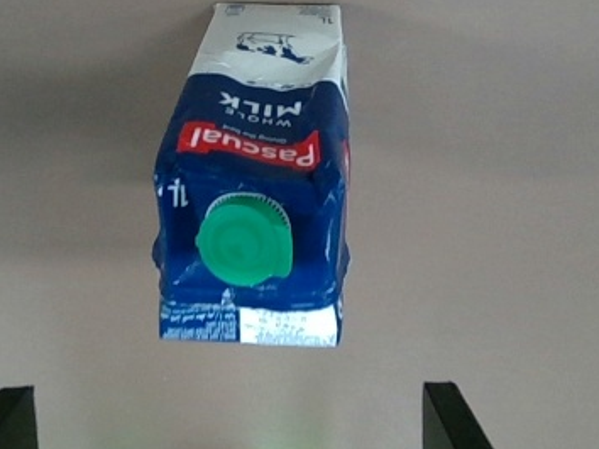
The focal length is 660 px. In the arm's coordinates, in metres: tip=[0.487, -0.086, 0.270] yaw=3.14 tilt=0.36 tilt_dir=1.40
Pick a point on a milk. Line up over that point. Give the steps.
Milk: pixel (251, 195)
Where the gripper would land: (251, 237)
Gap right in the picture ≈ -0.001 m
Gap up in the picture ≈ 0.009 m
Picture right, in the arm's axes = (cos(yaw), sin(yaw)) = (cos(3.14), sin(3.14)) = (-1.000, 0.002)
Picture up, in the arm's axes = (-sin(yaw), cos(yaw)) = (-0.002, -1.000)
Move = gap right × picture right + gap up × picture up = -0.001 × (-1.000, 0.002) + 0.009 × (-0.002, -1.000) = (0.001, -0.009) m
New position = tip + move = (0.487, -0.086) + (0.001, -0.009) = (0.488, -0.095) m
Length of the move = √(0.001² + (-0.009)²) = 0.009 m
Lined up to begin with (within 0.02 m)? 0.009 < 0.02, so yes
